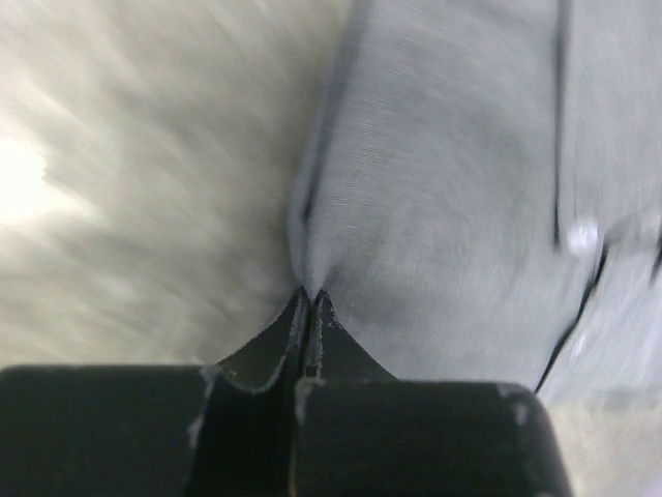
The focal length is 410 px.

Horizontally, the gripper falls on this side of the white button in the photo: left
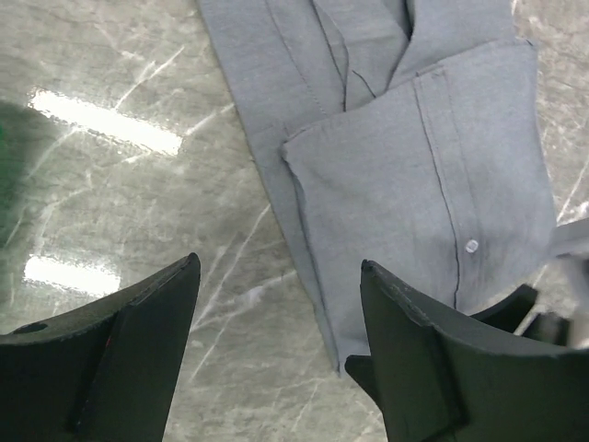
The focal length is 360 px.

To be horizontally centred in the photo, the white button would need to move left.
